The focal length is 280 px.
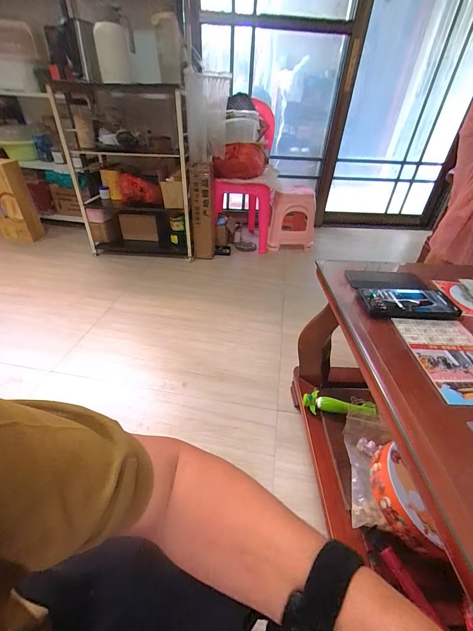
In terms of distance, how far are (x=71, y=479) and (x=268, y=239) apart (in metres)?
1.894

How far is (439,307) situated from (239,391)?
0.640 m

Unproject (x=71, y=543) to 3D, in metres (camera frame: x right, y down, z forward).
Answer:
(-0.100, 0.138, 0.171)

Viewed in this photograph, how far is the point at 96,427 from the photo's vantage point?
0.210m

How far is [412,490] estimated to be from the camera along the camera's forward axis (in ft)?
1.758

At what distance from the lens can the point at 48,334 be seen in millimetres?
1182

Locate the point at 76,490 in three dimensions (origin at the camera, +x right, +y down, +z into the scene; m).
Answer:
(-0.099, 0.108, 0.174)

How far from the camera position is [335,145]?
92.84 inches

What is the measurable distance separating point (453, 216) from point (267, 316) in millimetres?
840

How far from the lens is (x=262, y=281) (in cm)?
163.2

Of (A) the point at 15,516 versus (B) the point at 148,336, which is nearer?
(A) the point at 15,516

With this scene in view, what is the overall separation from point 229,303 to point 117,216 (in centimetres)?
89.9

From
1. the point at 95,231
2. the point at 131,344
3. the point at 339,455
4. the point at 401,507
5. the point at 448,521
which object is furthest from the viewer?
the point at 95,231

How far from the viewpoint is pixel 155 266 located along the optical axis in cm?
168.0

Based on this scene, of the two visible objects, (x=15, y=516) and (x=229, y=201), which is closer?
(x=15, y=516)

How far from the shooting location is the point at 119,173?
1.598 metres

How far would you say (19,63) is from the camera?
1650mm

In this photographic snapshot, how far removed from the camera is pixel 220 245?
196.4cm

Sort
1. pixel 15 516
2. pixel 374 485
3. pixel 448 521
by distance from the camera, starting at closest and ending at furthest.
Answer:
pixel 15 516
pixel 448 521
pixel 374 485

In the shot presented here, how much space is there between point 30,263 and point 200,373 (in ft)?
4.426

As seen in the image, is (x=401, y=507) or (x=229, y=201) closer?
(x=401, y=507)

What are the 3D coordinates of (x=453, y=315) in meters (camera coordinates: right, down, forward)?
(0.391, 0.000, 0.509)

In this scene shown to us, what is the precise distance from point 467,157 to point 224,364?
126.7cm
